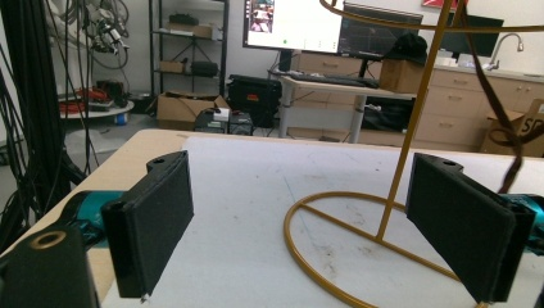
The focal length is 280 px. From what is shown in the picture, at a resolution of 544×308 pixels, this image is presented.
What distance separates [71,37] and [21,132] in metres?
1.71

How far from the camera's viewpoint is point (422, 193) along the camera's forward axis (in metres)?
0.10

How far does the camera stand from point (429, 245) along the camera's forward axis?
244mm

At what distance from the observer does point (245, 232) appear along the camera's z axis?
0.770 feet

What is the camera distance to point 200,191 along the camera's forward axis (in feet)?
0.95

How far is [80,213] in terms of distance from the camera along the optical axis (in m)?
0.07

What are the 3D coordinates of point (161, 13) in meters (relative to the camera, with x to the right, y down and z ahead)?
(-1.187, -1.499, 2.951)

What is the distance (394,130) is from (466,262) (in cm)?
315.4

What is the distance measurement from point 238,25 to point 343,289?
3201 mm

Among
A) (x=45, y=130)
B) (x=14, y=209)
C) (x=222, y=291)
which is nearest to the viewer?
(x=222, y=291)

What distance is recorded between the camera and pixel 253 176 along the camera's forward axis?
340 millimetres

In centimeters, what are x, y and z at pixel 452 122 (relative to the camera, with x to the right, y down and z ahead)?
(187.1, -32.7, 287.8)

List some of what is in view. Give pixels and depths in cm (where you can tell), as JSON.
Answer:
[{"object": "white table mat", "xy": [257, 212], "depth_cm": 26.6}, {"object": "gold wire hat stand", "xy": [402, 170]}]

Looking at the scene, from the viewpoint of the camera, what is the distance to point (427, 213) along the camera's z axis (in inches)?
3.73

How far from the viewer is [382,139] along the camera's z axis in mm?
2988

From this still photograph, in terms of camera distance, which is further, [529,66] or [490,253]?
[529,66]

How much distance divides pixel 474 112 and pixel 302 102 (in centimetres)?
178.6

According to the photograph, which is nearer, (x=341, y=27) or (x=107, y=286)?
(x=107, y=286)
